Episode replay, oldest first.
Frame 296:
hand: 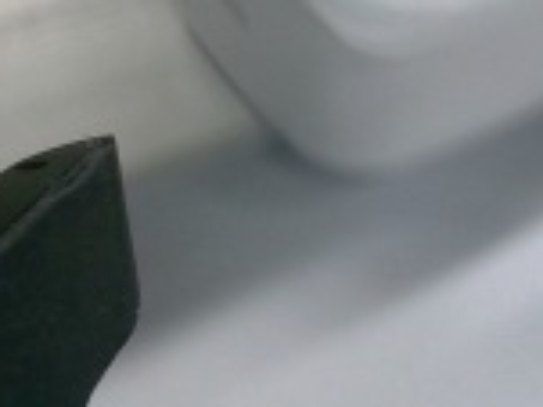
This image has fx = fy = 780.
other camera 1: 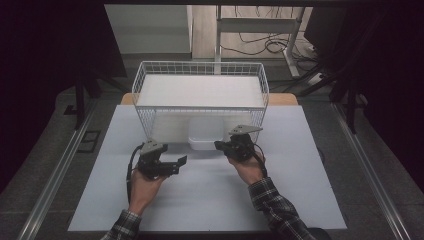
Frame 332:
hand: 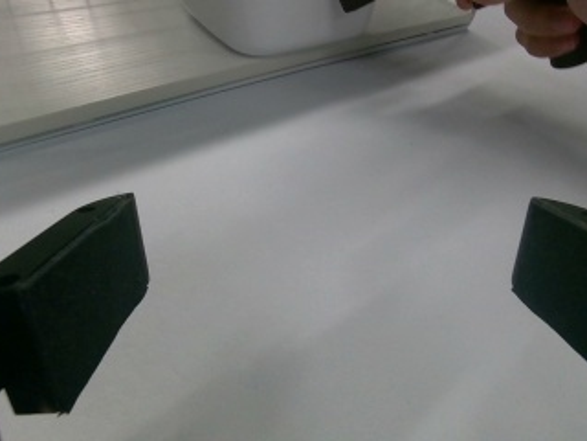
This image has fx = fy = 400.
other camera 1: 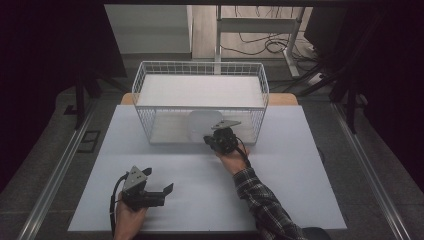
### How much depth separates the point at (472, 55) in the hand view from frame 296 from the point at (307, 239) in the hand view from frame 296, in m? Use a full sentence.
Relative to the point at (472, 55) in the hand view from frame 296, the point at (307, 239) in the hand view from frame 296 is further back by 0.032 m.

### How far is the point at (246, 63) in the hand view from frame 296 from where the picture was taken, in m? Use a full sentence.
Seen from the camera, the point at (246, 63) in the hand view from frame 296 lies at a depth of 0.215 m.

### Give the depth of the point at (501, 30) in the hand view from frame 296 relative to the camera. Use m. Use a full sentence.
The range from the camera to the point at (501, 30) in the hand view from frame 296 is 0.183 m.

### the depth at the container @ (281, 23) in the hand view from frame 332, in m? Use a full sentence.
The container @ (281, 23) in the hand view from frame 332 is at a depth of 0.252 m.

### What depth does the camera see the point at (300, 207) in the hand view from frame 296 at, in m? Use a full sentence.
From the lens, the point at (300, 207) in the hand view from frame 296 is about 0.224 m away.

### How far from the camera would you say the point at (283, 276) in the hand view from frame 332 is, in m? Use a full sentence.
The distance from the camera to the point at (283, 276) in the hand view from frame 332 is 0.168 m.

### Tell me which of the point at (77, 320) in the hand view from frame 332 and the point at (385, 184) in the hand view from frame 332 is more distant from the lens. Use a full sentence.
Of the point at (77, 320) in the hand view from frame 332 and the point at (385, 184) in the hand view from frame 332, the more distant from the viewpoint is the point at (385, 184) in the hand view from frame 332.

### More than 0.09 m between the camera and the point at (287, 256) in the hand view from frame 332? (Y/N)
Y

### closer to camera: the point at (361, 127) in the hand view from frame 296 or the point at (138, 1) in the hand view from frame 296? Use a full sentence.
In the depth comparison of the point at (361, 127) in the hand view from frame 296 and the point at (138, 1) in the hand view from frame 296, the closer one is the point at (361, 127) in the hand view from frame 296.

